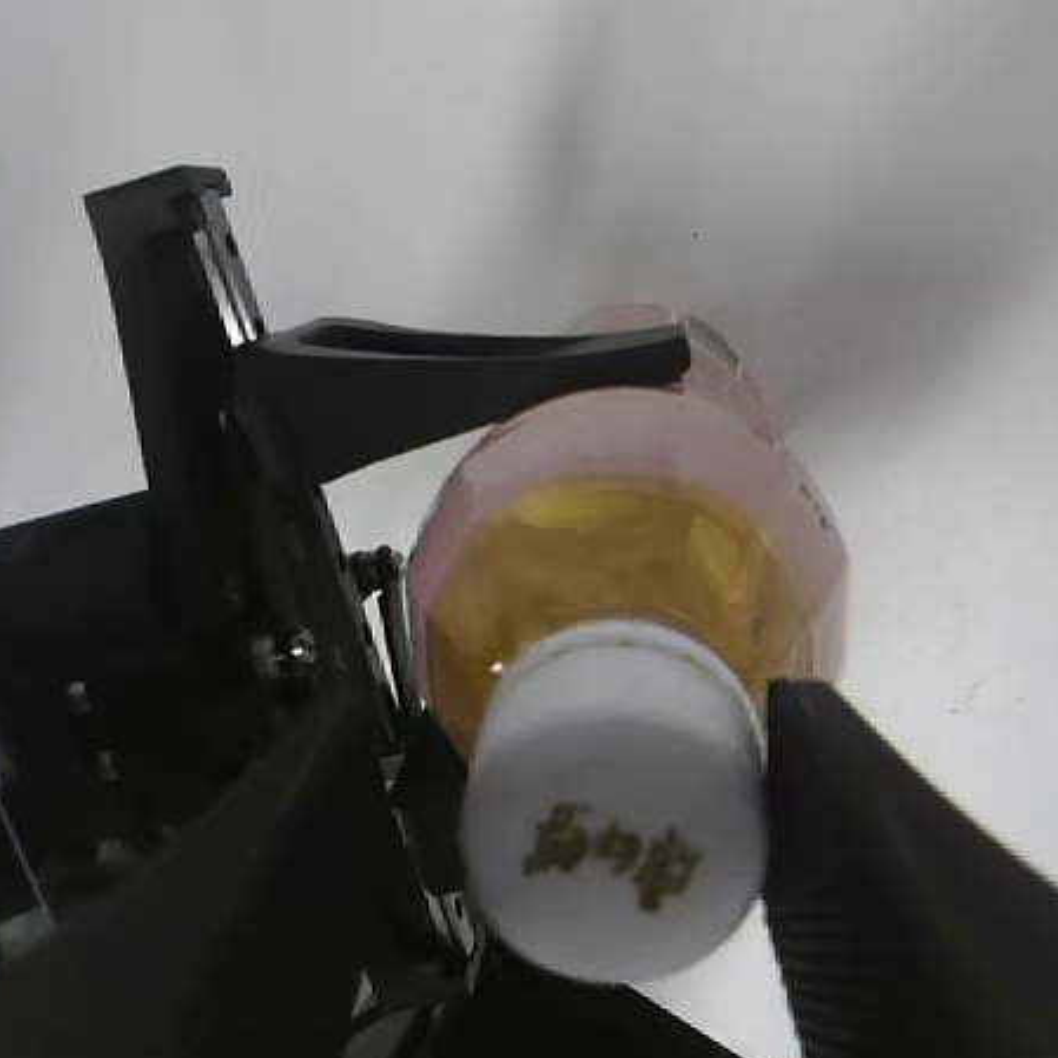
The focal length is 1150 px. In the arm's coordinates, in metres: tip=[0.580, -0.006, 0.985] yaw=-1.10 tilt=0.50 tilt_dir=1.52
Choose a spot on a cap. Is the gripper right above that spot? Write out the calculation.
Cap: at (616, 830)
Going straight down, the gripper lands at: (571, 765)
Error right in the image ≈ 0.010 m
Error up in the image ≈ -0.001 m
Image right, in the arm's axes = (cos(yaw), sin(yaw)) = (cos(-1.10), sin(-1.10)) = (0.454, -0.891)
Image up, in the arm's axes = (-sin(yaw), cos(yaw)) = (0.891, 0.454)
Move = error right × image right + error up × image up = 0.010 × (0.454, -0.891) + (-0.001) × (0.891, 0.454) = (0.004, -0.009) m
New position = tip + move = (0.580, -0.006) + (0.004, -0.009) = (0.584, -0.015) m
Length of the move = √(0.004² + (-0.009)²) = 0.010 m
Lined up (within 0.02 m)? 0.010 < 0.02, so yes
